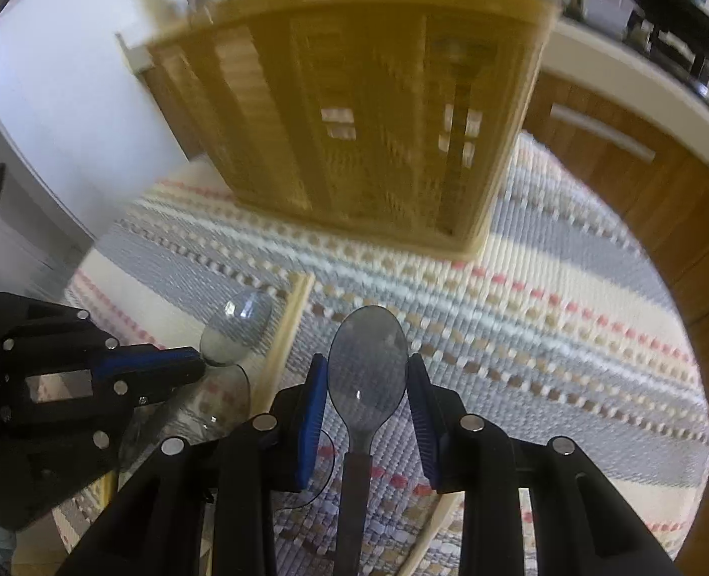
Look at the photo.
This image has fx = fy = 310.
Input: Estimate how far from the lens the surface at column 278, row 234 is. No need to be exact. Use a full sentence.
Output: From where the picture was taken, the surface at column 278, row 234 is about 8in away.
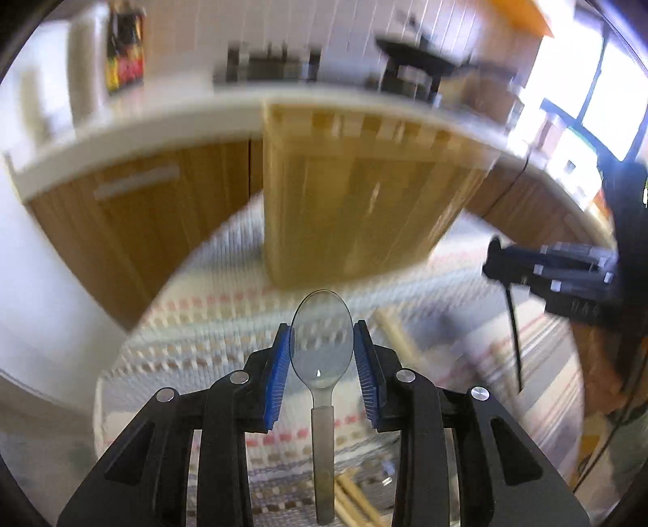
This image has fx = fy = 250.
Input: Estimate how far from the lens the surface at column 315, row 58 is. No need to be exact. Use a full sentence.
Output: From where the picture was taken, the surface at column 315, row 58 is about 18in away.
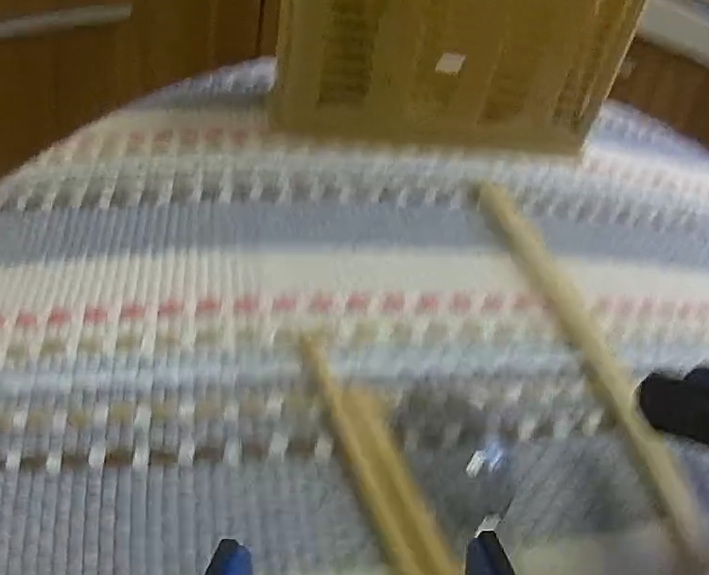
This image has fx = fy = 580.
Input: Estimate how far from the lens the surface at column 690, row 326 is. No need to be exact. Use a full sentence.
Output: From where the picture was taken, the surface at column 690, row 326 is about 9in away.
